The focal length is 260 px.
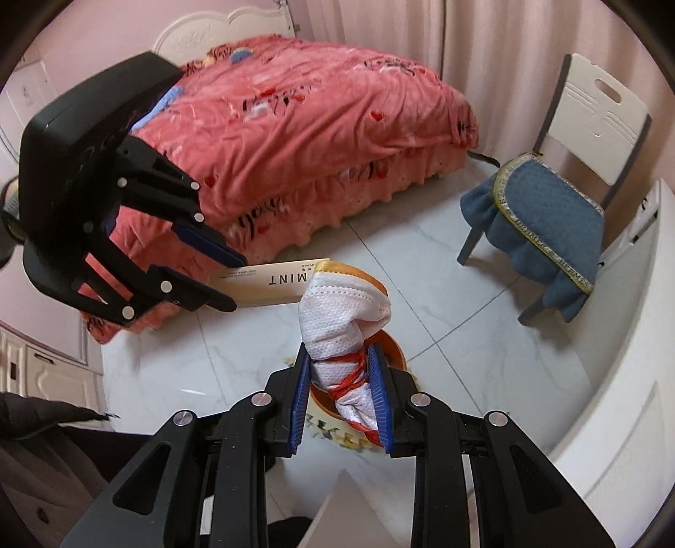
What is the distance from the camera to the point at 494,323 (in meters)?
0.846

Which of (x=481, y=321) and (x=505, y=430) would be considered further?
(x=481, y=321)

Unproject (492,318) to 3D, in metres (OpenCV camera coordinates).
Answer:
(0.597, 0.123, 0.854)

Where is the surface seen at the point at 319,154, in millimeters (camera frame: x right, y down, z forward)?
(-47, -392, 700)

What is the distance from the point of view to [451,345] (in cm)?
83.8

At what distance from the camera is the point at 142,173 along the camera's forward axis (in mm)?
124

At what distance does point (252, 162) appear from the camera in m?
0.639

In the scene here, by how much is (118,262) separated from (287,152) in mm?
668

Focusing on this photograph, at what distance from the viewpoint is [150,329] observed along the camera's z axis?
1.032 meters

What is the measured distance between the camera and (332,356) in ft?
0.349

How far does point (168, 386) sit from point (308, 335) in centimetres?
114.4

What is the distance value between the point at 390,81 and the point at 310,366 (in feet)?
3.274

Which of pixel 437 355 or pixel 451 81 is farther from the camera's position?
pixel 451 81

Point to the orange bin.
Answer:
(395, 352)

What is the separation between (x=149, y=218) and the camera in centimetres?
58.0

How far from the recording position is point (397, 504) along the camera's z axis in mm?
614

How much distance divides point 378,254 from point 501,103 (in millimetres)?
1026

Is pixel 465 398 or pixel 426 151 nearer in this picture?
pixel 465 398
